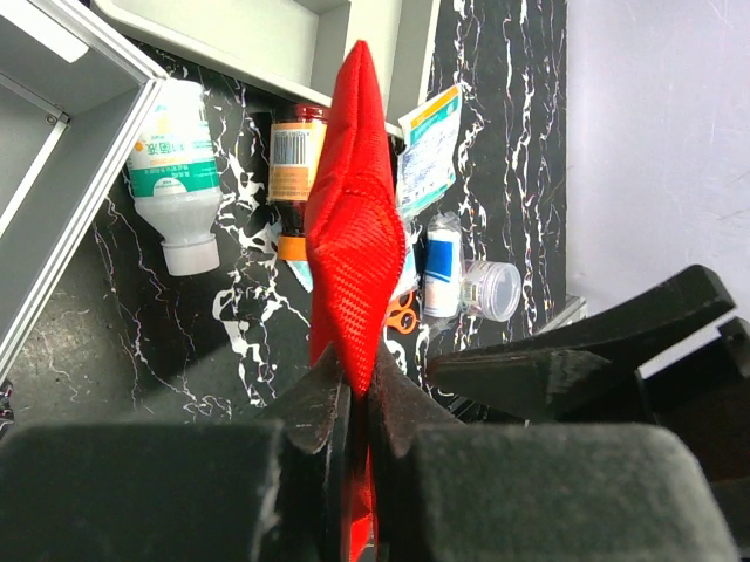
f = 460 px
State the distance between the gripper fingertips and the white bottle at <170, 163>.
Approximately 14.7 centimeters.
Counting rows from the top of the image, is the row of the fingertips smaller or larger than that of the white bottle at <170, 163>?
Larger.
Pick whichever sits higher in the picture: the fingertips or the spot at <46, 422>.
The fingertips.
